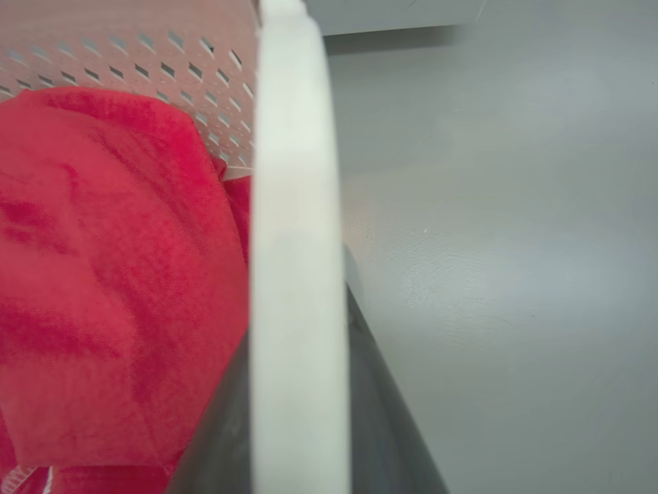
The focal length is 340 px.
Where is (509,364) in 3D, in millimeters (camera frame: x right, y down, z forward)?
(118, 77, 217)

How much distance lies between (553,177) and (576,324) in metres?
0.10

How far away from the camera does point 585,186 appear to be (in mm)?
223

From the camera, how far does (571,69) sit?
234 millimetres

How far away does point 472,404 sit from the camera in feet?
0.71

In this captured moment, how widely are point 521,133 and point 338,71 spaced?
0.450 feet

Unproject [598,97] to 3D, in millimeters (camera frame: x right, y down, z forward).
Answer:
(177, -98, 228)

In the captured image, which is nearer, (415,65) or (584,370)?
(584,370)

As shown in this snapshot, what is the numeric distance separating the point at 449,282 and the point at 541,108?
0.13 metres

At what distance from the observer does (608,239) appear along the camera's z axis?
216mm

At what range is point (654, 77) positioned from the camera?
22.4 centimetres

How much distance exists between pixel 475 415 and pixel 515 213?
13.6 centimetres

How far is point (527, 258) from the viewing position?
22.4 cm

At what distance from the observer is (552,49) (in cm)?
23.8

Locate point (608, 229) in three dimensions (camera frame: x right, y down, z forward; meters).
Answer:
(0.178, -0.011, 0.217)

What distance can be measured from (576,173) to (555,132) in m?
0.03

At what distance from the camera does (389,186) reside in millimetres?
242

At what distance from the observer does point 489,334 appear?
0.729ft

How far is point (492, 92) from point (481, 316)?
0.15 metres
